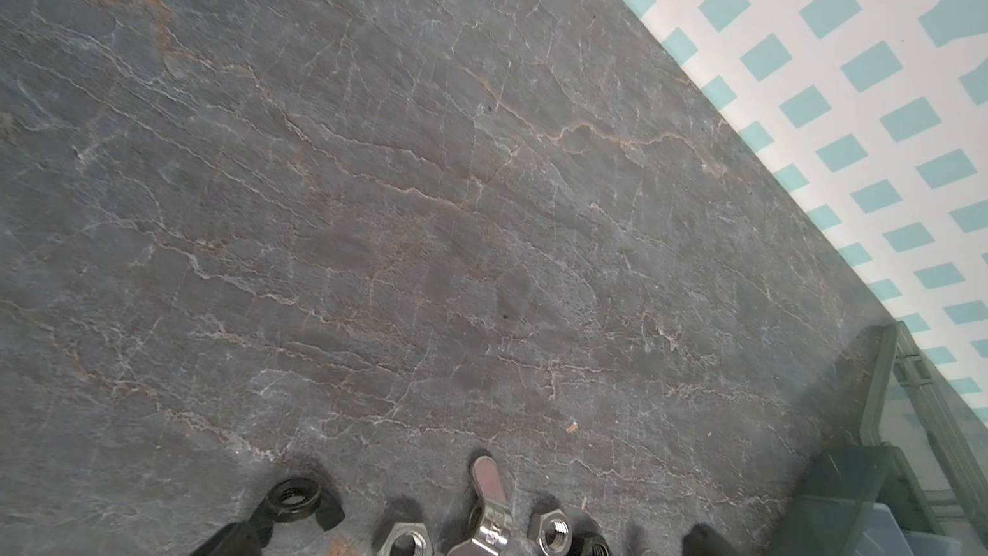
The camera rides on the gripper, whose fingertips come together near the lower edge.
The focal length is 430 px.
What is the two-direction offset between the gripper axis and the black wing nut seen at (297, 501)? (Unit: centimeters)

To line the gripper up with the black wing nut seen at (297, 501) in its own frame, it should move 6.9 centimeters to the left and 6.0 centimeters down.

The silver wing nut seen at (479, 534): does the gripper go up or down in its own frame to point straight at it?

It's down.

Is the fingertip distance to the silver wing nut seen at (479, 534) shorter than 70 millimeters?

No.

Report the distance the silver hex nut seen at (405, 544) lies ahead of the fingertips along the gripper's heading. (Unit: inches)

Still 2.7 inches.

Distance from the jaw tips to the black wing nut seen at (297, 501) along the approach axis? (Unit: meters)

0.063 meters from the fingertips.

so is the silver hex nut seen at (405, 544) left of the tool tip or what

Yes.

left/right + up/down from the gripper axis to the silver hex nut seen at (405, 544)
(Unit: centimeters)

It's 2.7 centimeters to the left and 9.2 centimeters down in the gripper's frame.

